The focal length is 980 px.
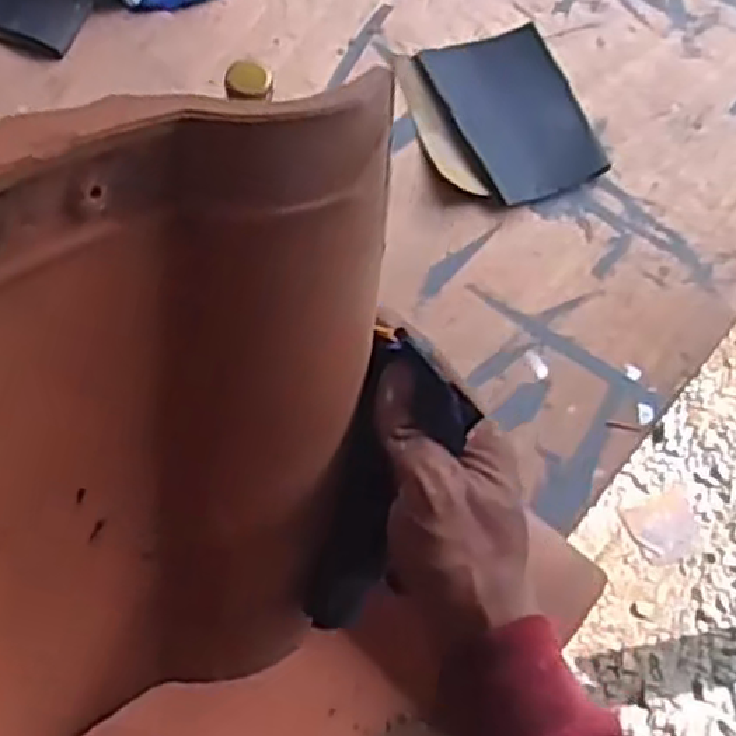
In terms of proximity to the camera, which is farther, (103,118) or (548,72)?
(548,72)

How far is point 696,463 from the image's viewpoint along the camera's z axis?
148.5 centimetres

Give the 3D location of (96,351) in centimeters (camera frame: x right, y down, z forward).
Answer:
(-9.4, -0.6, 33.2)

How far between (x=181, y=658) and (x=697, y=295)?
454mm

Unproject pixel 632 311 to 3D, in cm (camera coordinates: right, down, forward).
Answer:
(18.8, -4.0, 71.5)

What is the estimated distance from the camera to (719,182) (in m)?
0.764

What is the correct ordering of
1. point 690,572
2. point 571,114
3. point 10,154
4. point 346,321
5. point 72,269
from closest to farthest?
point 10,154 < point 72,269 < point 346,321 < point 571,114 < point 690,572

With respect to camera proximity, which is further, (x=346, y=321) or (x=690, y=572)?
(x=690, y=572)

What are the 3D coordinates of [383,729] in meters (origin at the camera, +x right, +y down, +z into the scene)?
(0.009, 0.211, 0.576)

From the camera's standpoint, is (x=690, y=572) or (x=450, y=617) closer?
(x=450, y=617)

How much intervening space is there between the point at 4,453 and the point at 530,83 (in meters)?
0.575

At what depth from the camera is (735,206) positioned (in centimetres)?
75.8

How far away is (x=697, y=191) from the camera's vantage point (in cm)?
75.6

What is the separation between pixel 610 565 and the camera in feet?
4.690

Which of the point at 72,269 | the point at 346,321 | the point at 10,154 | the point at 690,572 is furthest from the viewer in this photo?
the point at 690,572

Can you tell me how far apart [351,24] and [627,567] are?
92.1cm

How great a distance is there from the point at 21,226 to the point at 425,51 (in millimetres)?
556

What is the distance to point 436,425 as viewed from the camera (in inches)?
16.20

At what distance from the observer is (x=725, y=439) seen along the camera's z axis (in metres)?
1.496

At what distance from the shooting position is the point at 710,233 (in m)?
0.747

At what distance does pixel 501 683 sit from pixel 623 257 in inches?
16.62

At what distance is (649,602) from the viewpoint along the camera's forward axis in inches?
55.20

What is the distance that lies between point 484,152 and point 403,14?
0.480ft
